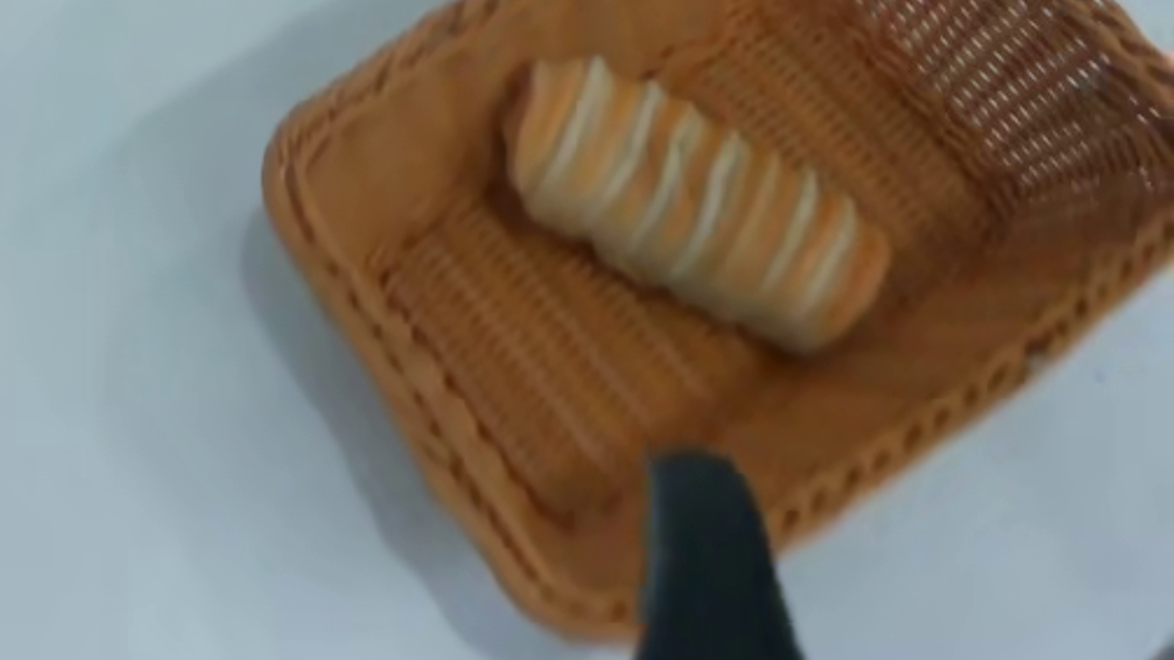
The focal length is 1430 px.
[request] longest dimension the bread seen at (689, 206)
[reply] Estimated 13.4 cm.
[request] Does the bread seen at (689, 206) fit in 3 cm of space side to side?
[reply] nope
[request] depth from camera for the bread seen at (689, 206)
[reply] The camera is 46.8 cm from the bread seen at (689, 206).
